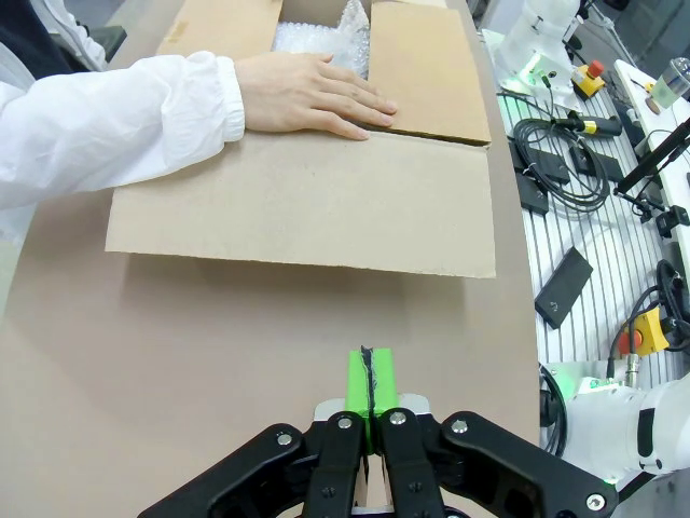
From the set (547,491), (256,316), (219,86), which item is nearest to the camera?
(547,491)

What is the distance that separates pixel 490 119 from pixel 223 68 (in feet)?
1.273

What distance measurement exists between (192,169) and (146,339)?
165 millimetres

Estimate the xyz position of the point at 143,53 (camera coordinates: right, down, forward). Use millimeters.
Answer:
(-307, -331, 453)

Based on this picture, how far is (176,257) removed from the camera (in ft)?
1.204

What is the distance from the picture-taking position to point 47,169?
237 millimetres

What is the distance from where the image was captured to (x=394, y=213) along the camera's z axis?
32.8 centimetres

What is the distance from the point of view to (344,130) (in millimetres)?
328

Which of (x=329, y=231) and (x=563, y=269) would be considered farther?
(x=563, y=269)

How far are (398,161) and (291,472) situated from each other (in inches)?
11.56

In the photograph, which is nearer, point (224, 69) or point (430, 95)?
point (224, 69)

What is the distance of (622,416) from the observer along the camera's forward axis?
396mm

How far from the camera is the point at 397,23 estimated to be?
1.309 feet

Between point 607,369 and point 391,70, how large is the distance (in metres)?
0.535

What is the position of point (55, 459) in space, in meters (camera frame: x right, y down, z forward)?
(-0.289, 0.178, 0.271)

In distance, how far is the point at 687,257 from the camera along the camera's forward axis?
1.953 feet

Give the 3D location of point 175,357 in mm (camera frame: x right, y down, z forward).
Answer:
(-165, 76, 334)

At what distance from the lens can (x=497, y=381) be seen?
0.384 m

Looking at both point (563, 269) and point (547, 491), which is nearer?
point (547, 491)

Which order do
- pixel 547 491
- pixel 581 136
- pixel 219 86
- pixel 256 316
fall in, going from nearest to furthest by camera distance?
1. pixel 547 491
2. pixel 219 86
3. pixel 256 316
4. pixel 581 136

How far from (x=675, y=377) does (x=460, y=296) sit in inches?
23.99

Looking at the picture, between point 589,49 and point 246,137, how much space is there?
10.176ft

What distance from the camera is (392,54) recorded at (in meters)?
0.377
